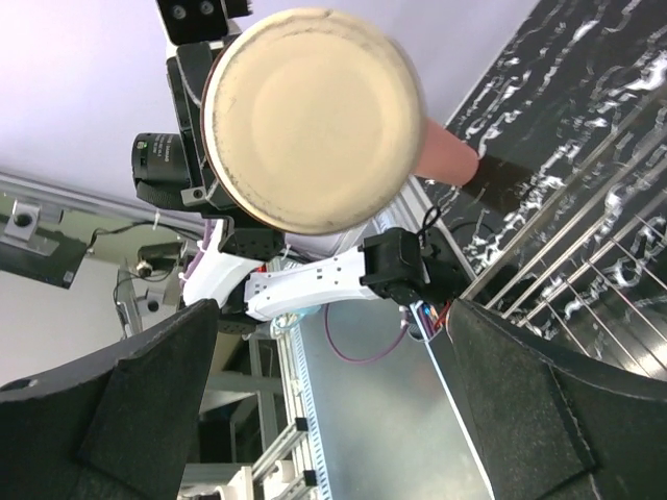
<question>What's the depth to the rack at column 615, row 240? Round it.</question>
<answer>0.41 metres</answer>
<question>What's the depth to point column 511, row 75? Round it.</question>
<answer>0.59 metres</answer>
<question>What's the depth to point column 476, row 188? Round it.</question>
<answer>0.60 metres</answer>
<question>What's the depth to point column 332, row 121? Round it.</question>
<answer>0.11 metres</answer>
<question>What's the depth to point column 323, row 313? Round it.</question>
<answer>0.90 metres</answer>
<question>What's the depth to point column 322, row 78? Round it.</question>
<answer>0.11 metres</answer>
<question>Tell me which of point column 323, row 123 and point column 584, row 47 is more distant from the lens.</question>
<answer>point column 584, row 47</answer>
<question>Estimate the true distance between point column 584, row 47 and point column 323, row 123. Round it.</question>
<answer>0.54 metres</answer>
